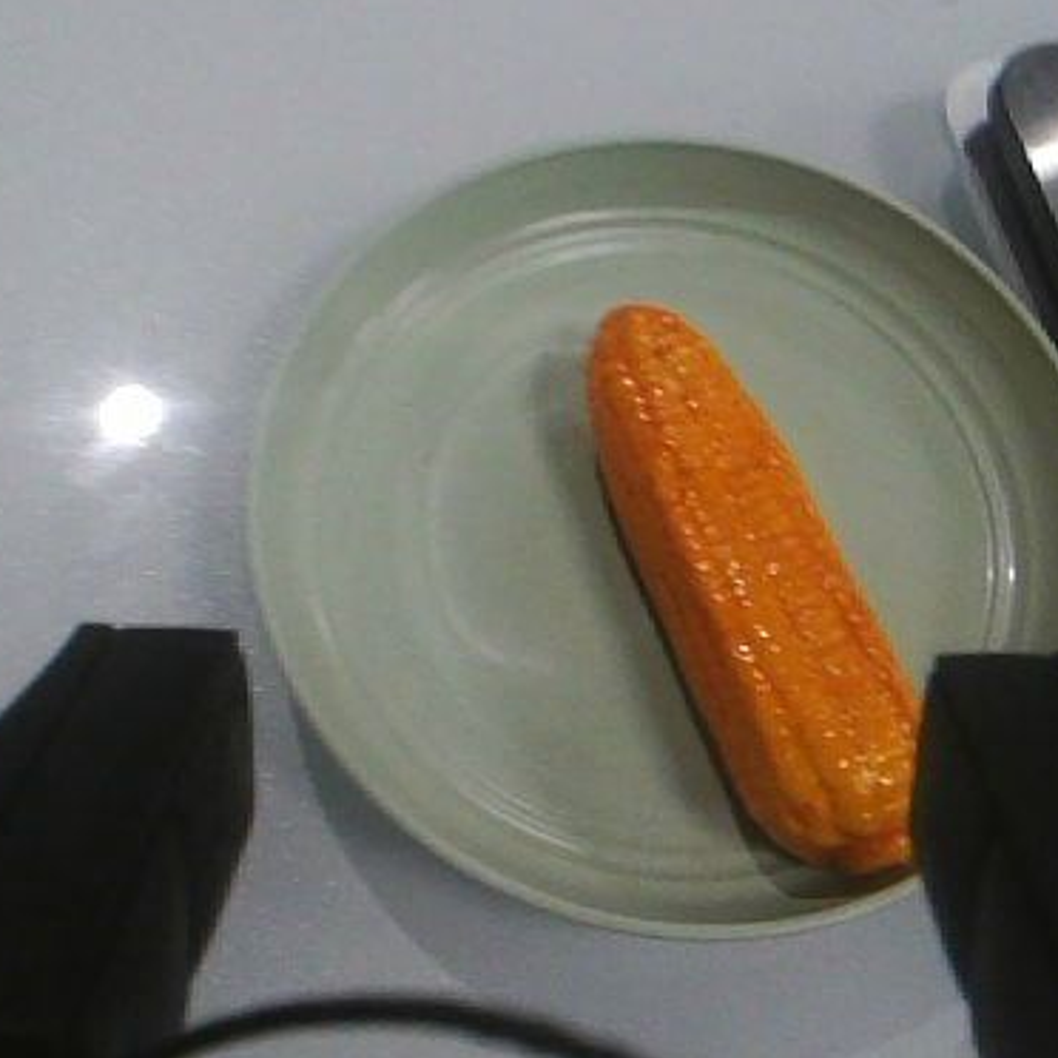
Q: If the corn were dragged vertically to the bottom of the photo, would the bottom-left quarter contain it?
A: No.
Q: Which way should the camera pan to push the corn out of the frame as quickly as possible: right or left?
A: Left.
